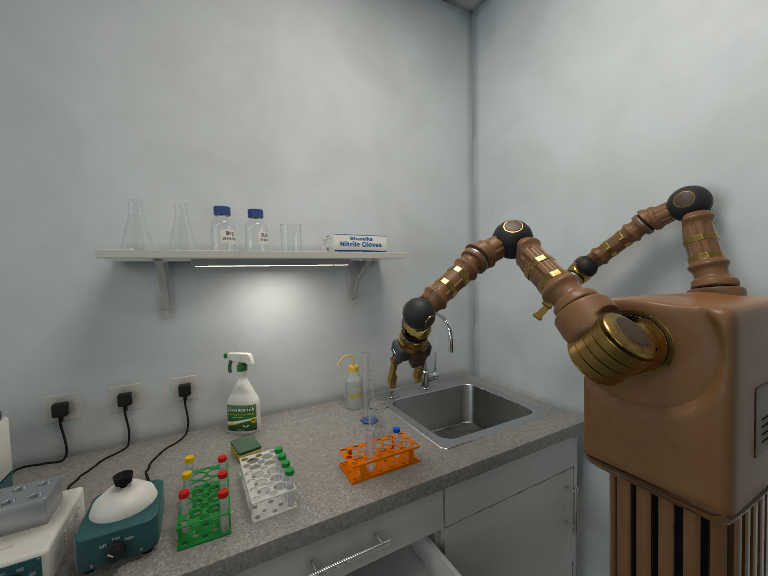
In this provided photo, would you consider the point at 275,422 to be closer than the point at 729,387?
No

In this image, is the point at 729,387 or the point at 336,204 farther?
the point at 336,204

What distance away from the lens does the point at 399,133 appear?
4.873ft

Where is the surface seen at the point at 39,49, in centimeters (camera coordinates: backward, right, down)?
(-93.4, -95.9, -66.4)

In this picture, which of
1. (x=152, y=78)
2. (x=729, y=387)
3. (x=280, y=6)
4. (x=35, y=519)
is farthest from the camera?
(x=280, y=6)

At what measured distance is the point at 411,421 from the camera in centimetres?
118.0

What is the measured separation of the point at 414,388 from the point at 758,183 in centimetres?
126.0

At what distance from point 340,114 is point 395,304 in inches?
32.33

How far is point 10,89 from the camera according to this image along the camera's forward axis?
910 millimetres

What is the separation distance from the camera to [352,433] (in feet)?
3.628

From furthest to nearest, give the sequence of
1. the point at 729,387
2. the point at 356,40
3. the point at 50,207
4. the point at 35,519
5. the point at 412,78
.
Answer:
the point at 412,78
the point at 356,40
the point at 50,207
the point at 35,519
the point at 729,387

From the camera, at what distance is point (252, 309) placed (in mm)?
1222

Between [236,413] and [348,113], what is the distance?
47.46 inches

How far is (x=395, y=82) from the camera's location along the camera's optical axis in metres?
1.467

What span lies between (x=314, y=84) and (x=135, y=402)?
1285mm

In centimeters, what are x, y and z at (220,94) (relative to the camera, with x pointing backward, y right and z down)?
(-114.8, -56.0, -66.2)

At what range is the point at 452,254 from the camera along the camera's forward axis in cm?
165.1

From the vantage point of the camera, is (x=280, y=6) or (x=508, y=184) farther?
(x=508, y=184)

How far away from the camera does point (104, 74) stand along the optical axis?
39.44 inches

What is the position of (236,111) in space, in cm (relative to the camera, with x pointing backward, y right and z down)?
(-117.4, -51.6, -61.7)

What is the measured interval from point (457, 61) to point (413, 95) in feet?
1.105

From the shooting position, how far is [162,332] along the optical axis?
1.094 meters

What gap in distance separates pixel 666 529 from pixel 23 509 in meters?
1.184
